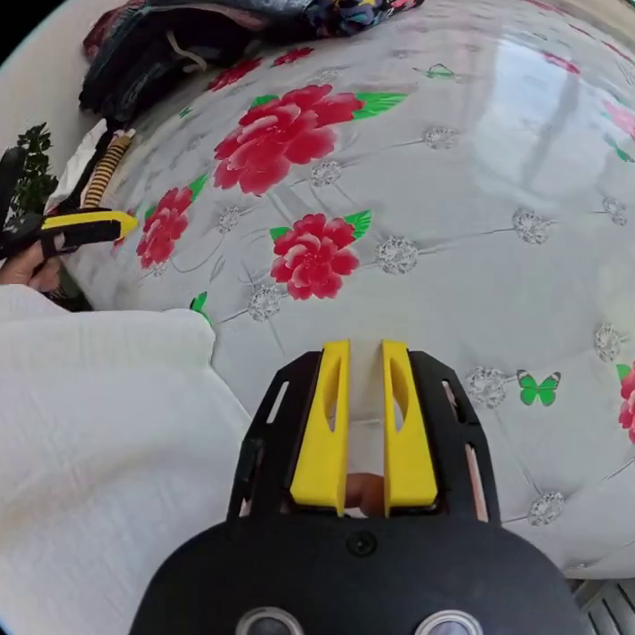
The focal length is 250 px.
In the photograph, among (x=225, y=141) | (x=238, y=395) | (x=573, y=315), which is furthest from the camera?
(x=225, y=141)

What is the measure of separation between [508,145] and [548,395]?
280 mm

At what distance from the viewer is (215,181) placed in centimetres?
36.0

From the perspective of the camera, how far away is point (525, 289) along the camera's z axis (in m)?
0.177

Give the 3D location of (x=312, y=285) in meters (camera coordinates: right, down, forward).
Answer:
(-0.006, -0.032, 0.255)

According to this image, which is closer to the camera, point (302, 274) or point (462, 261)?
point (462, 261)

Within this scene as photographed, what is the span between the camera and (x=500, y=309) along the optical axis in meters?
0.183

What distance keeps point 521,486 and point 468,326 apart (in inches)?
6.29

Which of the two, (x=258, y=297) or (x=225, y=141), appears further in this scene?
(x=225, y=141)

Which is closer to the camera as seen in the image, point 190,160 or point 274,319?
point 274,319

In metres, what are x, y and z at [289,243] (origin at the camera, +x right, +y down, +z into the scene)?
(-0.033, -0.082, 0.276)

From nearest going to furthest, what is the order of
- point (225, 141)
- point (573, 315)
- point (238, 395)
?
point (573, 315) → point (238, 395) → point (225, 141)

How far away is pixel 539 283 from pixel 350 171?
232 mm

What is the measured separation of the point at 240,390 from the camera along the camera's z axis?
0.266 meters

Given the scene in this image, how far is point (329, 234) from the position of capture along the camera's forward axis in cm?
25.9

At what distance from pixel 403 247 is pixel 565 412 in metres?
0.220

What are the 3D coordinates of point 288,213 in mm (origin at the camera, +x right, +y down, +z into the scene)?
(-36, -123, 285)

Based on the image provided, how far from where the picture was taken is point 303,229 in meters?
0.272

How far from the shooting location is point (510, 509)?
0.139 metres

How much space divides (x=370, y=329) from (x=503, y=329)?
0.396 ft

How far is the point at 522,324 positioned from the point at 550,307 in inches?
1.42

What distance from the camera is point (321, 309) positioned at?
0.245 m

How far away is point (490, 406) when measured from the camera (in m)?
0.171
